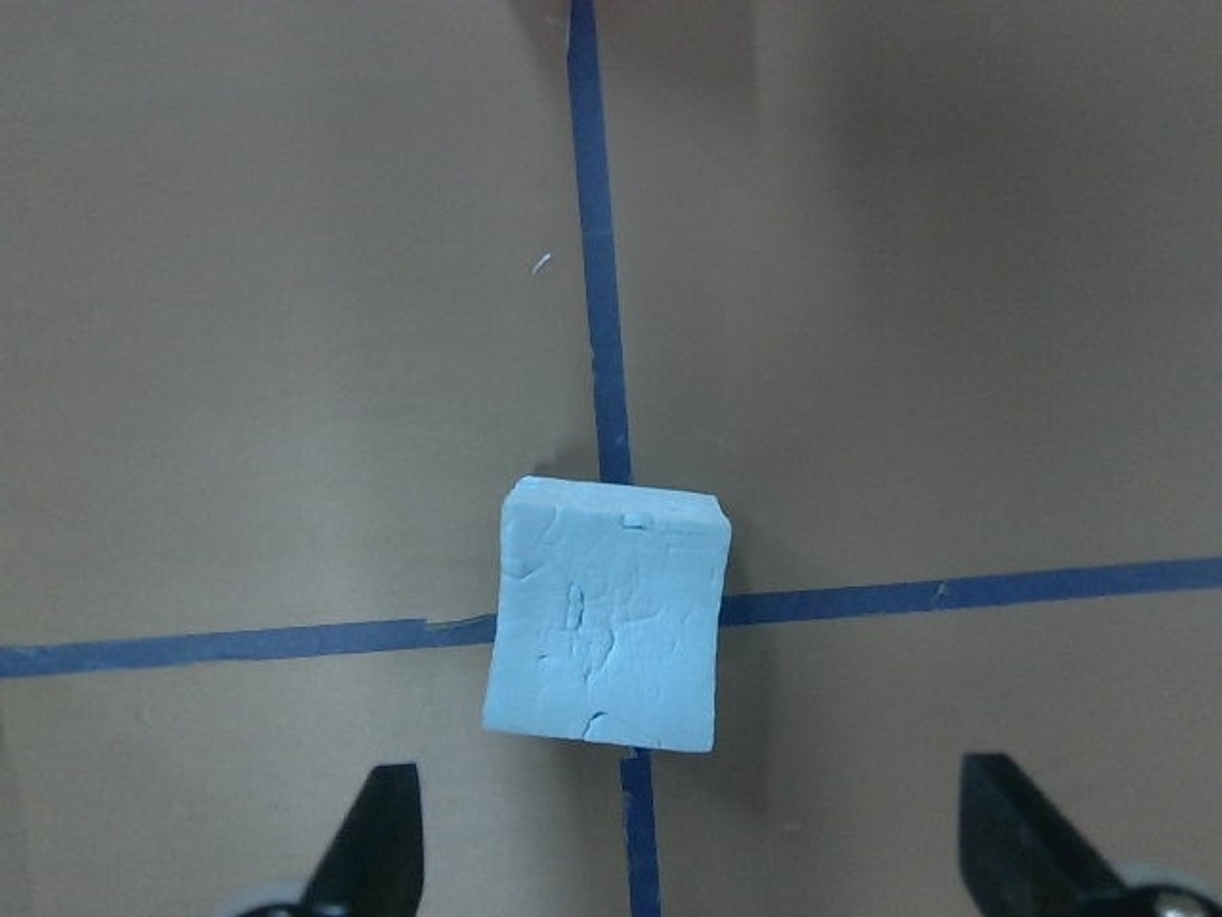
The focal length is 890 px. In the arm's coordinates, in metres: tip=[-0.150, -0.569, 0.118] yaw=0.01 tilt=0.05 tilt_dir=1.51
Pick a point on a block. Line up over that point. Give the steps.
Block: pixel (613, 572)
Where the gripper would land: (667, 677)
Gap right in the picture ≈ -0.013 m
Gap up in the picture ≈ 0.027 m
Picture right, in the arm's axes = (cos(yaw), sin(yaw)) = (cos(0.01), sin(0.01)) = (1.000, 0.010)
Picture up, in the arm's axes = (-sin(yaw), cos(yaw)) = (-0.010, 1.000)
Move = gap right * picture right + gap up * picture up = -0.013 * (1.000, 0.010) + 0.027 * (-0.010, 1.000) = (-0.013, 0.027) m
Goal = tip + move = (-0.150, -0.569) + (-0.013, 0.027) = (-0.163, -0.542) m
Distance to move = sqrt((-0.013)^2 + 0.027^2) = 0.030 m
Lined up to begin with (within 0.02 m)? 0.030 >= 0.02, so no
